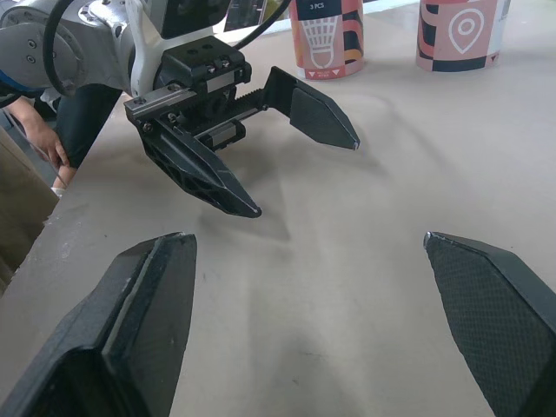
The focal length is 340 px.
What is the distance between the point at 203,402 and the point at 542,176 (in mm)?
180

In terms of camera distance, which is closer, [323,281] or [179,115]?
[323,281]

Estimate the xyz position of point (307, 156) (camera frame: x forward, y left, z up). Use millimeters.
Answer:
(216, -19, 34)

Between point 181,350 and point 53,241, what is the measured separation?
150 mm

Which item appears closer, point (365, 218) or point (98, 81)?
point (365, 218)

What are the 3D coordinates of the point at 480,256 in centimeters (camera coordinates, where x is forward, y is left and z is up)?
(7.5, -4.5, -1.0)

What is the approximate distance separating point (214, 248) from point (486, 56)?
0.893ft

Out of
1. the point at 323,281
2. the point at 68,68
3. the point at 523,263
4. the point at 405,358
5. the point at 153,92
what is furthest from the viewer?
the point at 68,68

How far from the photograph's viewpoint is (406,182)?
0.178m

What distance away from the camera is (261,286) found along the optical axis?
0.141 m

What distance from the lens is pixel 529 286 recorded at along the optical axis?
66mm

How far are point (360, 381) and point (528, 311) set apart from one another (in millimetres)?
60

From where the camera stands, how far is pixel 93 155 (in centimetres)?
27.1

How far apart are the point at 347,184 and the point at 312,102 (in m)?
0.053

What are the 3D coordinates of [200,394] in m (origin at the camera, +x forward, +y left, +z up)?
(0.110, 0.025, -0.060)

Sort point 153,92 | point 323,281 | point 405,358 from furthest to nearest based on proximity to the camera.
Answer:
point 153,92 > point 323,281 > point 405,358

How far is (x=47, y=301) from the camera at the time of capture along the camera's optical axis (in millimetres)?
155

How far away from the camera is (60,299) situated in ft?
0.508

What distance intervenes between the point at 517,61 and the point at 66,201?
36.3 centimetres

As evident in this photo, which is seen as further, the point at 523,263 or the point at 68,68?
the point at 68,68

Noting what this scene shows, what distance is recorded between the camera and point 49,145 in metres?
0.959

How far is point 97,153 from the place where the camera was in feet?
0.900

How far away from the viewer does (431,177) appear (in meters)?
0.178
